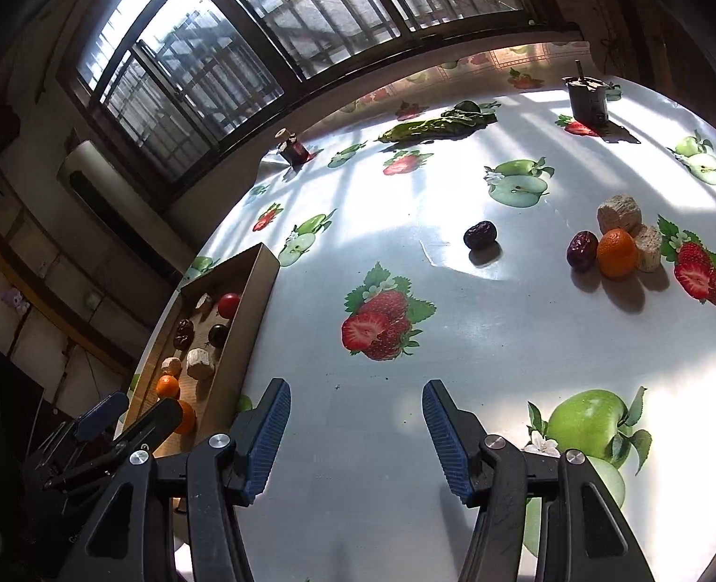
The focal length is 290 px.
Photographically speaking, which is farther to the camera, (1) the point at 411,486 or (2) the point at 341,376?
(2) the point at 341,376

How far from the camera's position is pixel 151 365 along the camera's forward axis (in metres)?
0.32

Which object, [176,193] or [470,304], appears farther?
[176,193]

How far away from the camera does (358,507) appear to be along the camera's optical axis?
0.421ft

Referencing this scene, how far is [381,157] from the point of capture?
0.41 m

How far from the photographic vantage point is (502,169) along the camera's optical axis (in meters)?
0.26

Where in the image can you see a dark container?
(587, 100)

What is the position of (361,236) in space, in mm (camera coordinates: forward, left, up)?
(293, -3, 56)

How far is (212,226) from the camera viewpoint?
175.7 centimetres

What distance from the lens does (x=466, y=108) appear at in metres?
0.35

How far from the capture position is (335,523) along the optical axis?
4.97 inches

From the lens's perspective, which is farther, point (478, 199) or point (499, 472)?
point (478, 199)

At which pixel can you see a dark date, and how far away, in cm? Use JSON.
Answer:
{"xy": [480, 235], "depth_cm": 19.5}

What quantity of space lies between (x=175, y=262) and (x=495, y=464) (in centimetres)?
206.3

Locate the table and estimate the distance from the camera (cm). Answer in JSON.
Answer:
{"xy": [453, 342], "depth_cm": 17.0}

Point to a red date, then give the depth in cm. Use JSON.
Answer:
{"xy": [581, 250], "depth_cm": 14.0}

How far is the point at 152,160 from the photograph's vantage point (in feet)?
5.13

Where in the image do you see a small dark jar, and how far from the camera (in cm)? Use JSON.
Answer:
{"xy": [294, 149], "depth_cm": 61.4}

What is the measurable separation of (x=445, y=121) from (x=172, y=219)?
6.634ft

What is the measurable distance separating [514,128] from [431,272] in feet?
0.89

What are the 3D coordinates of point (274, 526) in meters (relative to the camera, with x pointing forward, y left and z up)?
(0.137, 0.055, -0.154)

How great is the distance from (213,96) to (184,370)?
5.294 feet
